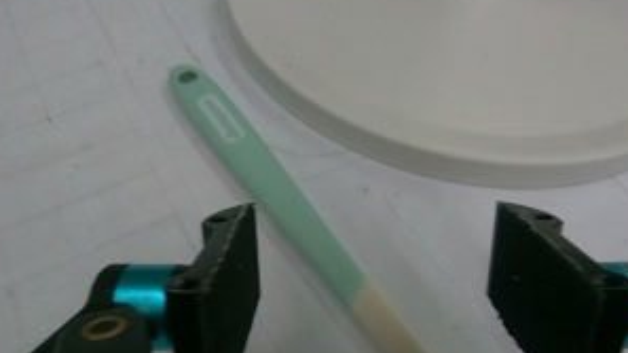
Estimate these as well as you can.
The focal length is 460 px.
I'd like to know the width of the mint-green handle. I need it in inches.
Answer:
0.5
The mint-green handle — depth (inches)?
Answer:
6.1
